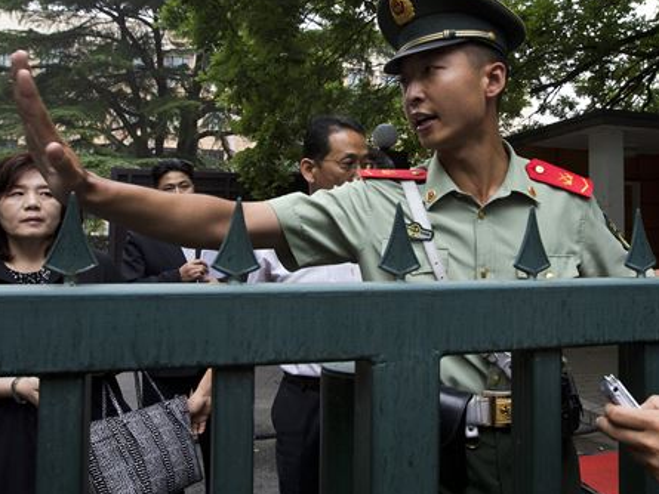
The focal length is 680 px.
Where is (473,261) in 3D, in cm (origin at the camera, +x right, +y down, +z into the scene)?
(34, 3, 159)

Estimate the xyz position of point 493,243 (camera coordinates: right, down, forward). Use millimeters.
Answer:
(391, -8, 1601)

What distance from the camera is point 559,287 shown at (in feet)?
2.91

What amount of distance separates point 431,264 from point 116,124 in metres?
22.2

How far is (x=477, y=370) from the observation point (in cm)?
145

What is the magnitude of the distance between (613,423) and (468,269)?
731 mm

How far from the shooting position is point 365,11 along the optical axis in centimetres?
680

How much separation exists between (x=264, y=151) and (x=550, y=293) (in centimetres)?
741

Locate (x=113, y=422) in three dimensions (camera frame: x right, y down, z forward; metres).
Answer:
(-0.60, 0.49, 1.88)

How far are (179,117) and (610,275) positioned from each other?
21.0m

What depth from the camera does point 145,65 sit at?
22249mm

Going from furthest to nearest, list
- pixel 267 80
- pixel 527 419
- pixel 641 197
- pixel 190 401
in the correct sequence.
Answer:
pixel 641 197, pixel 267 80, pixel 190 401, pixel 527 419

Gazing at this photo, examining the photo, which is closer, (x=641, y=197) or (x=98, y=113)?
(x=641, y=197)

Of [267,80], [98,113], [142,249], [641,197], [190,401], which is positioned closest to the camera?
[190,401]

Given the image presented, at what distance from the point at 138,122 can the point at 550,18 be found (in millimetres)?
16374

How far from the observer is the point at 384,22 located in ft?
6.12

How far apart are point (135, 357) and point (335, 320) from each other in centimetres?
23

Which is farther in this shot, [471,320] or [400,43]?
[400,43]

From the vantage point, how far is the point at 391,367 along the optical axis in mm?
808

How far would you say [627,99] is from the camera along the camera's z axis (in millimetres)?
10935

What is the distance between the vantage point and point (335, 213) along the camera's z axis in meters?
1.54

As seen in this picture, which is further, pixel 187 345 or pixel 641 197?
pixel 641 197

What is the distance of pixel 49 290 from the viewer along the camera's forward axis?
2.35 ft
